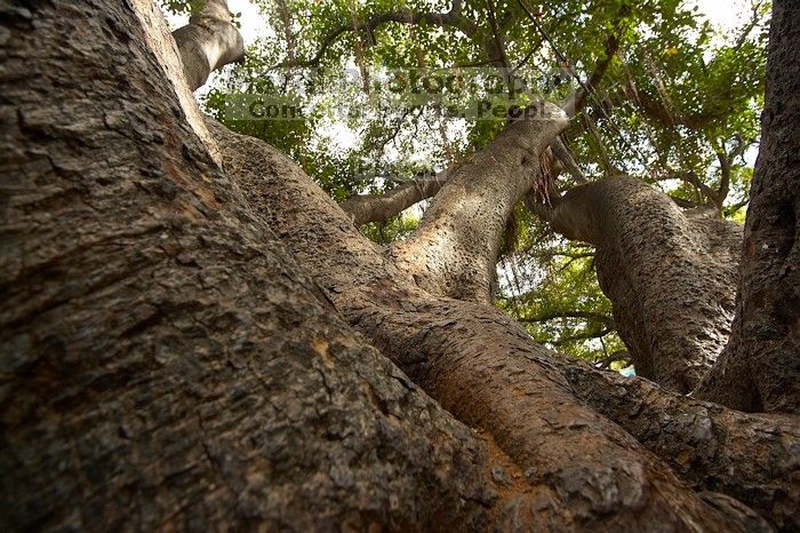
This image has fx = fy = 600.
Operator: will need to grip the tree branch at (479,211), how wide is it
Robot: Around 0.36 m
